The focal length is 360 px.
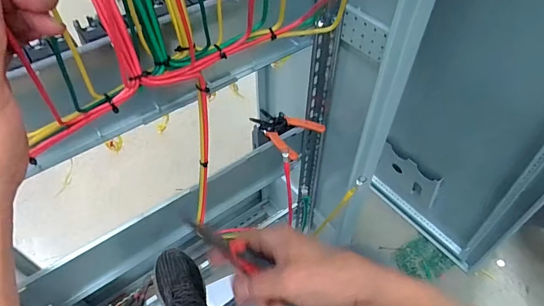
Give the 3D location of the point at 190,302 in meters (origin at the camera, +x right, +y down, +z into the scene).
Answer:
(-0.173, 0.317, 0.766)

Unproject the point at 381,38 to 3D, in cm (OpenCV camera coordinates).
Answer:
(16.3, -17.1, 55.1)

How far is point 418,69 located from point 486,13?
9.87 inches

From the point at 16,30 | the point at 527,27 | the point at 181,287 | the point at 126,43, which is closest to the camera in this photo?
the point at 16,30

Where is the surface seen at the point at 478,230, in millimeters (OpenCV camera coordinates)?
(553, 208, 987)

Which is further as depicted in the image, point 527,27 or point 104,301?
point 104,301

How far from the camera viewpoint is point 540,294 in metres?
1.170

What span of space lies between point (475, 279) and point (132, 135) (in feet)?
4.208

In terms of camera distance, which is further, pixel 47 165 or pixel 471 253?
pixel 471 253

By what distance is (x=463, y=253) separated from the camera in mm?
1127

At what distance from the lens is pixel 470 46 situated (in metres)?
0.815

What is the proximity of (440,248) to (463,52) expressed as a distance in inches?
26.10

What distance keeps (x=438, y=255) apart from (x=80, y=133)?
1135 millimetres

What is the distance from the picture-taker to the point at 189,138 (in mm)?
1410

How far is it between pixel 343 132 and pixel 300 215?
369 mm

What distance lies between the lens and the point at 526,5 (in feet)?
2.134

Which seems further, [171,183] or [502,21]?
[171,183]

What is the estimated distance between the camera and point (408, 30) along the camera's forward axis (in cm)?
48.1

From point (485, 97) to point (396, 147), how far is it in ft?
1.053

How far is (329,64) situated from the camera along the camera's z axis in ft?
2.268

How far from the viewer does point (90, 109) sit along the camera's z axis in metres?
0.394

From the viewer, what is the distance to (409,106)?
105.1cm

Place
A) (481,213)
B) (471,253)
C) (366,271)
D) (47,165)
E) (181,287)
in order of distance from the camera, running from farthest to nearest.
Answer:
(471,253) > (481,213) > (181,287) > (47,165) > (366,271)
